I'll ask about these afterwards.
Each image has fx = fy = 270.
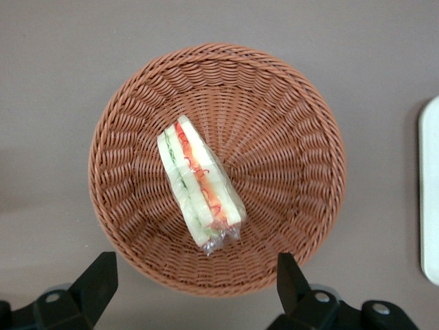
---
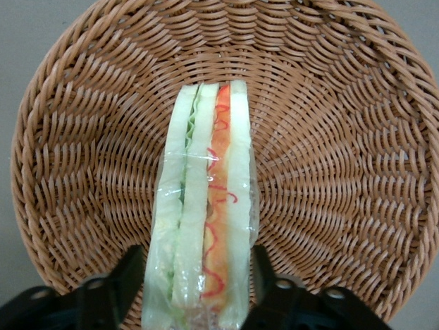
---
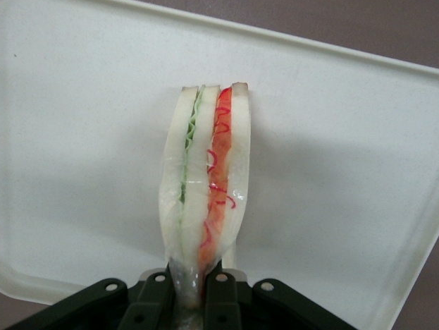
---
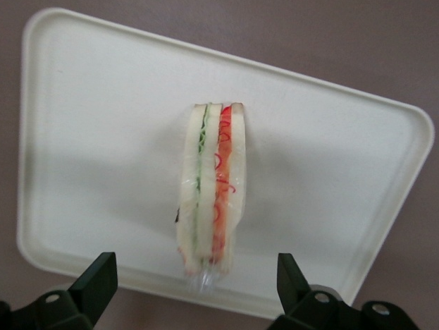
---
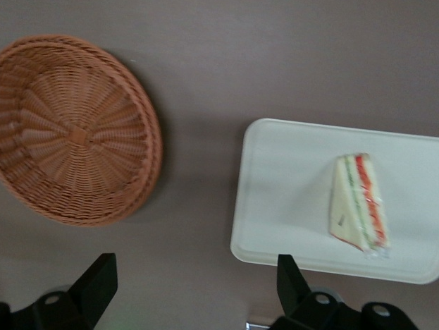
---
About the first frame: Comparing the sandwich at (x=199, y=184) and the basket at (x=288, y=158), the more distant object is the basket.
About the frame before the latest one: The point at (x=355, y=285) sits 30.6 centimeters from the camera.
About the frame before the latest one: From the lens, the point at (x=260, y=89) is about 25.0 centimeters away.
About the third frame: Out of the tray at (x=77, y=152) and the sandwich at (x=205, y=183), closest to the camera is the sandwich.
